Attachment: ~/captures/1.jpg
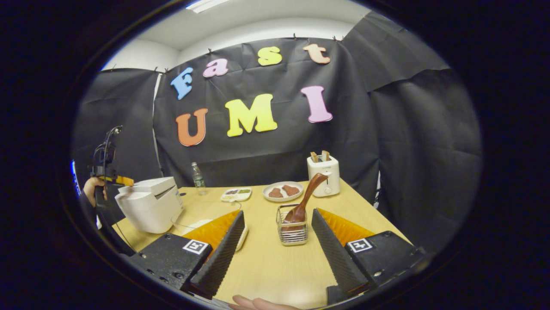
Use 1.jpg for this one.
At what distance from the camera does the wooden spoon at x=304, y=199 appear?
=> about 32.9 cm
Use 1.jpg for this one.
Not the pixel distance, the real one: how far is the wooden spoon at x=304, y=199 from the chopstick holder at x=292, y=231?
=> about 9.9 cm
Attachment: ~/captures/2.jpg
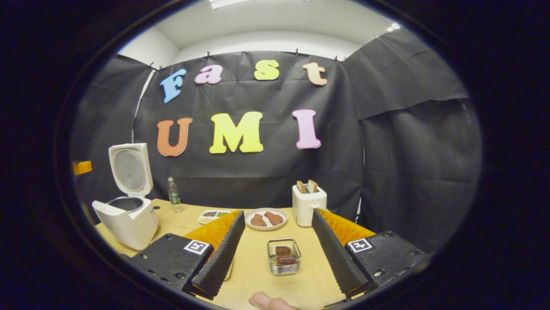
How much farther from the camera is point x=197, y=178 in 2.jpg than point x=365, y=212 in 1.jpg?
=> 43.9 cm
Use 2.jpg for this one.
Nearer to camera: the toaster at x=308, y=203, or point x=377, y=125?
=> the toaster at x=308, y=203
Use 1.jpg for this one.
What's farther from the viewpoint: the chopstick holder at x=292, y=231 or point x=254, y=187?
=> point x=254, y=187
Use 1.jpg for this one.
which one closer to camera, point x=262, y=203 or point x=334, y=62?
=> point x=262, y=203
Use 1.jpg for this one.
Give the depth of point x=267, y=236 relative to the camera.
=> about 33.9 cm
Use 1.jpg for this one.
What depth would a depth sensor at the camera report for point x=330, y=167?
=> about 51.5 cm
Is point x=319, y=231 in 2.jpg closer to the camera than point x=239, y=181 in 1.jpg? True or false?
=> true
